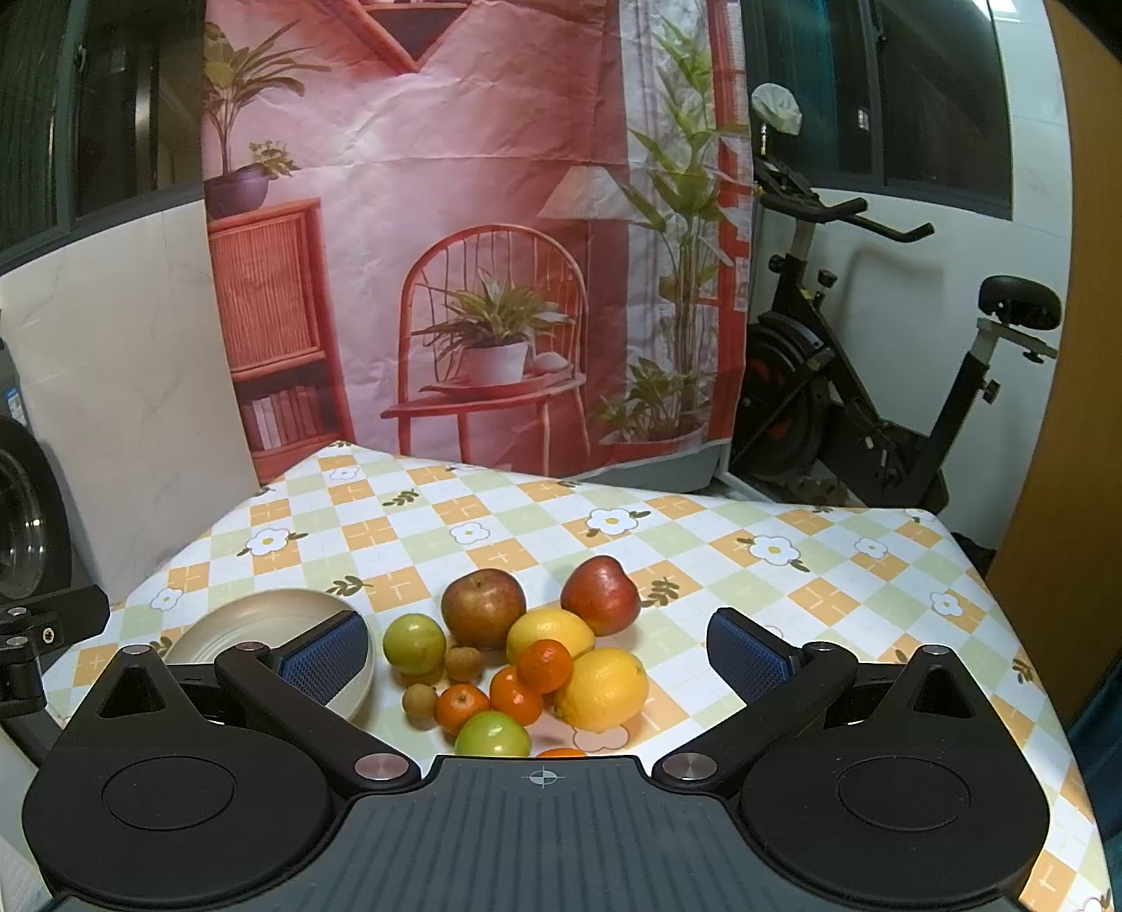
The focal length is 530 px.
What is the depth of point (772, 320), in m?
1.307
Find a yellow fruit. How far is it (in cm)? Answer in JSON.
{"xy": [605, 692], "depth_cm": 31.2}
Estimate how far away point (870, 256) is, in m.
1.203
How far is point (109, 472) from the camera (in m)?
1.011
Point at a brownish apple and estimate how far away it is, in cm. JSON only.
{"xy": [597, 590], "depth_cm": 39.4}
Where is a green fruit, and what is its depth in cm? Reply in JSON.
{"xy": [414, 641], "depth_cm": 36.8}
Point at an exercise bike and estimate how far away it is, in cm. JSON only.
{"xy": [808, 410], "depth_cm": 128.0}
